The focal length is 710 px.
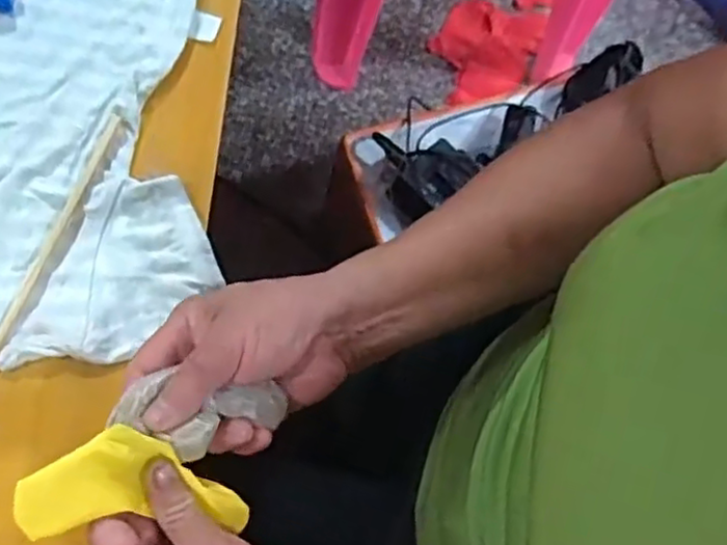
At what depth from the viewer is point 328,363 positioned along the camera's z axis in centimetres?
34.5

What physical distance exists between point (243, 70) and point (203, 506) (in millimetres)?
842

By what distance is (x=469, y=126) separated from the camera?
84.1 cm

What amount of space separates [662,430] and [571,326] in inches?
2.24

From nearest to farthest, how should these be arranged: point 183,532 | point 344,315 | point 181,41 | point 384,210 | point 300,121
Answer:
point 183,532 → point 344,315 → point 181,41 → point 384,210 → point 300,121

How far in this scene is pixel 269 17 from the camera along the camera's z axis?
1080mm

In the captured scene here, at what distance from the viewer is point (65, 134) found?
1.421 ft

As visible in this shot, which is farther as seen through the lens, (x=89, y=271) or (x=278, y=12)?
(x=278, y=12)

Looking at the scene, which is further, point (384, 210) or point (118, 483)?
point (384, 210)

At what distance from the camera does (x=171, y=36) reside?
46.4cm

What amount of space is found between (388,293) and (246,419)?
0.094 metres

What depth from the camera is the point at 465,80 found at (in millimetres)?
1094

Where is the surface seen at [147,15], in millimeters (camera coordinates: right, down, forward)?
(-145, -171, 470)

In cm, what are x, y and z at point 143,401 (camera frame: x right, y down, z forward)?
(-10.7, 6.2, 32.8)

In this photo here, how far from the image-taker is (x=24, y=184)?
417 millimetres

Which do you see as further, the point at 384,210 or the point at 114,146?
the point at 384,210

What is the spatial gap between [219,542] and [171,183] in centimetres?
21.8

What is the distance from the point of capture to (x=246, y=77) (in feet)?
3.427

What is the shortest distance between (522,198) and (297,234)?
670 millimetres

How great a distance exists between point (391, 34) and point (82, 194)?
0.775 m

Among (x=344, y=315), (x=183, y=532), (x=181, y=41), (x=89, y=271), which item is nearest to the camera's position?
(x=183, y=532)

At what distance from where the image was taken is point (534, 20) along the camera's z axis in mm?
1131

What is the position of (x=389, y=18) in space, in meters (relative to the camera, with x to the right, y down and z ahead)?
(0.033, -0.377, 1.109)
